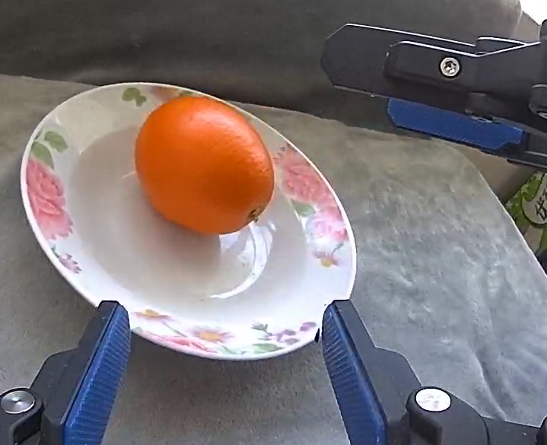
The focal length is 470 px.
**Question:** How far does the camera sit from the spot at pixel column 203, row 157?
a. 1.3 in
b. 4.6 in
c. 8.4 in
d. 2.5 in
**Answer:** c

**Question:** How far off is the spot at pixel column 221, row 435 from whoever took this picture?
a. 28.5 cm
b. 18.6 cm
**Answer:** b

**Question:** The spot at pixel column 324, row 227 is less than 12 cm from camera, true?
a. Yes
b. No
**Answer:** b

